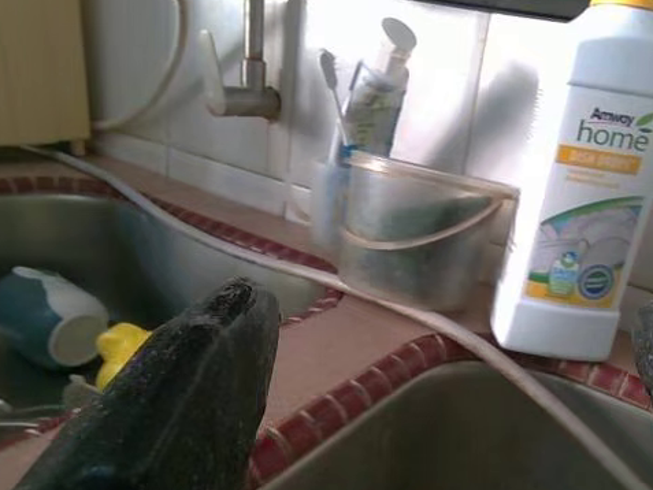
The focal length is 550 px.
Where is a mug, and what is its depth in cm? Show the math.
Location: (51, 320)
Opposite edges: (22, 355), (67, 282)
Apparent size = sqrt((67 - 22)^2 + (355 - 282)^2) = 86 px
Real size ≈ 7.8 cm
Distance from the camera = focal length * real size / apparent size = 550 * 7.8 / 86 = 49.9 cm
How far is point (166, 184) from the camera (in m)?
0.618
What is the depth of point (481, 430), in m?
0.367
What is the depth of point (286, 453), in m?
0.241
